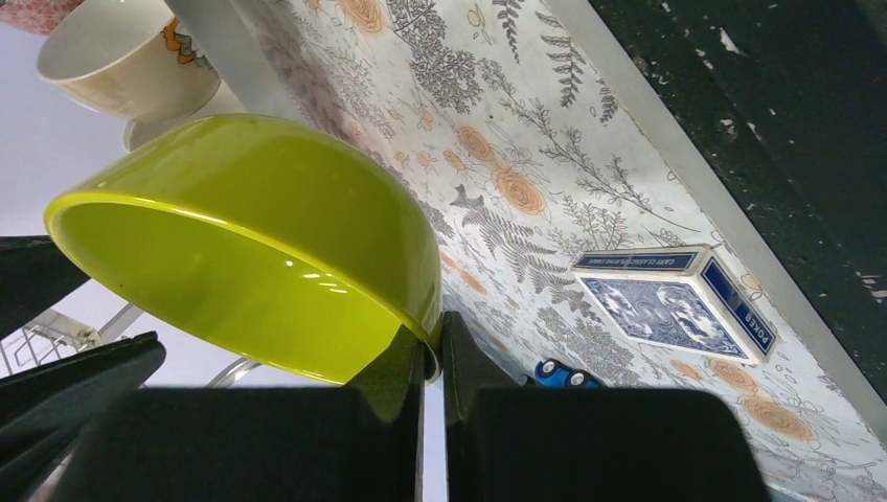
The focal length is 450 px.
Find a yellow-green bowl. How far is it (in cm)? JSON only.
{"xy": [245, 227], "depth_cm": 8.6}
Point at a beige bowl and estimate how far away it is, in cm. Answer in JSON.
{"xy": [149, 89], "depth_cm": 27.7}
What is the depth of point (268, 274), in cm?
18.2
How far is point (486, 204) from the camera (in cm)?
33.7
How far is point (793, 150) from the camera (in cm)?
14.4
